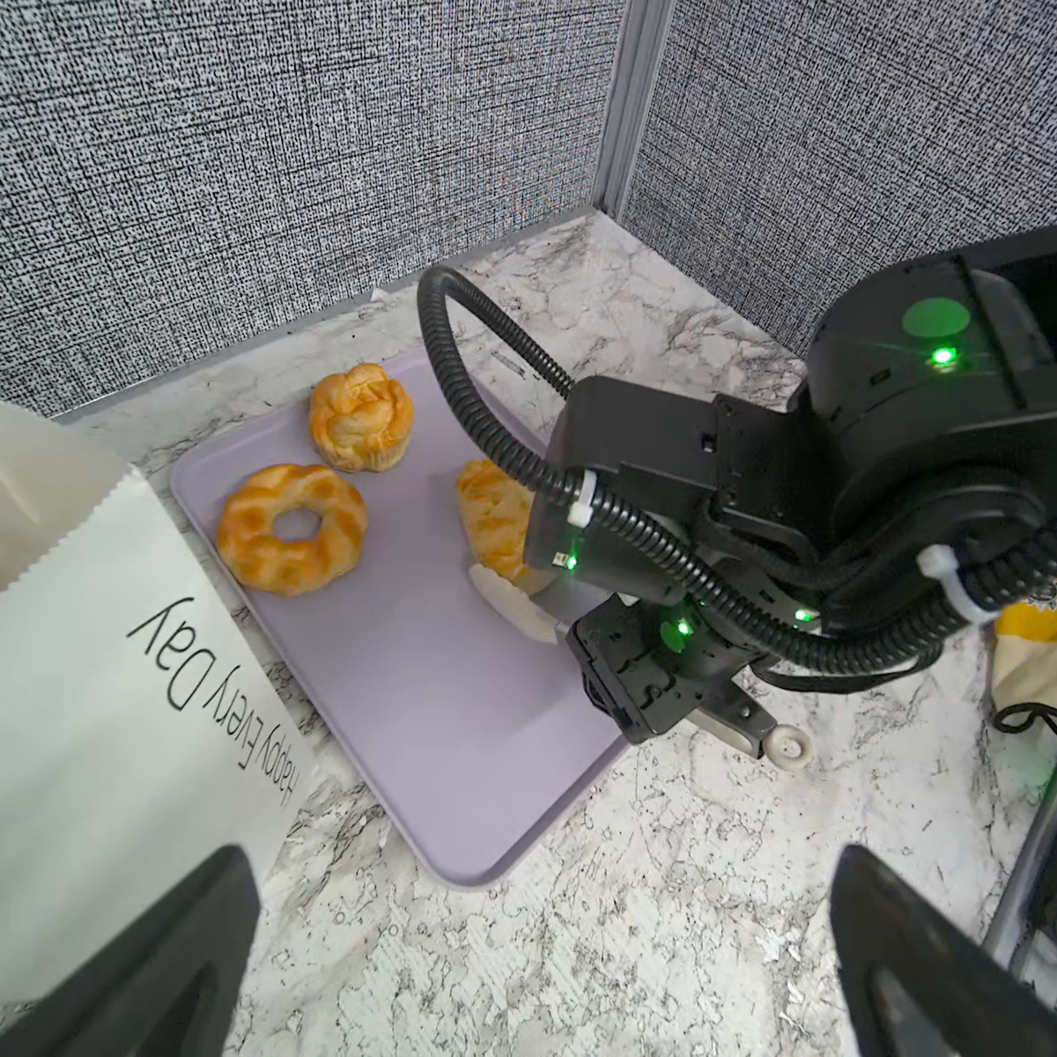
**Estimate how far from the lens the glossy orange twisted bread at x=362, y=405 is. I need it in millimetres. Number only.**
469

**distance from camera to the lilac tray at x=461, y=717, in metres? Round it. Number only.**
0.39

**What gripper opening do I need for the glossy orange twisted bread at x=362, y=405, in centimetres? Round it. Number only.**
8

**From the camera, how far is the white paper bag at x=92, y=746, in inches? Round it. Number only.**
6

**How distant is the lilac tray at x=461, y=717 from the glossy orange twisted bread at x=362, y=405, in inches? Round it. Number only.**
10

